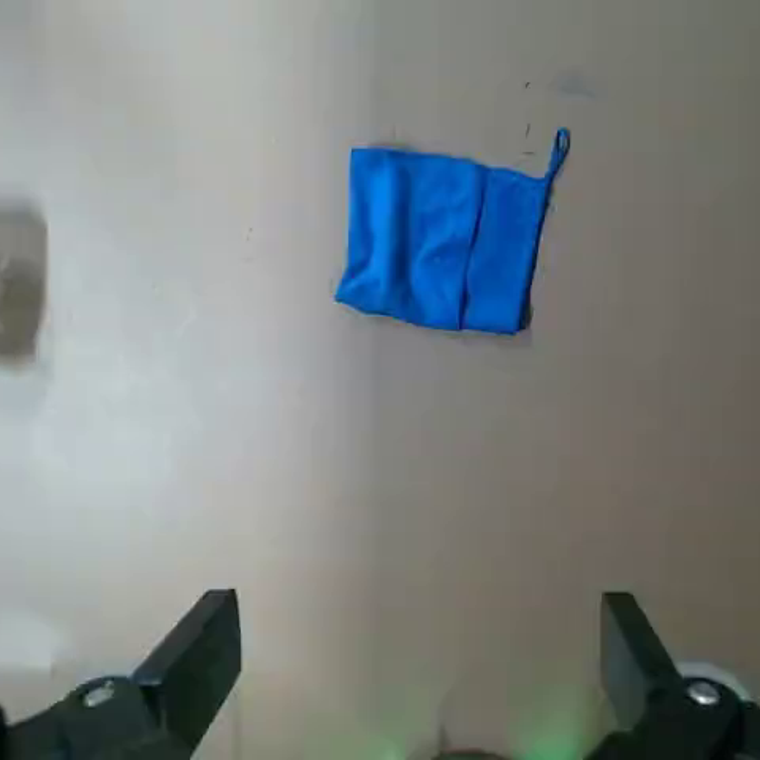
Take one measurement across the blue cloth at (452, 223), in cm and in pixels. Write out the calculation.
Actual span ≈ 17.0 cm
Edge pixels: (350, 213), (538, 233)
Apparent span = √((538 - 350)² + (233 - 213)²) = 189 px
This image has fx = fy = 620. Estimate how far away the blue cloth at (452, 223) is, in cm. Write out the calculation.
Depth = focal length × actual span / apparent span = 620 × 17.0 / 189 = 55.8 cm
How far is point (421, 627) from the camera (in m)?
0.63
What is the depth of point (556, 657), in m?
0.63
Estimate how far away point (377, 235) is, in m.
0.55
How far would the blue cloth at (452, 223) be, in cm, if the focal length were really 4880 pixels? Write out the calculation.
Depth = focal length × actual span / apparent span = 4880 × 17.0 / 189 = 438.9 cm
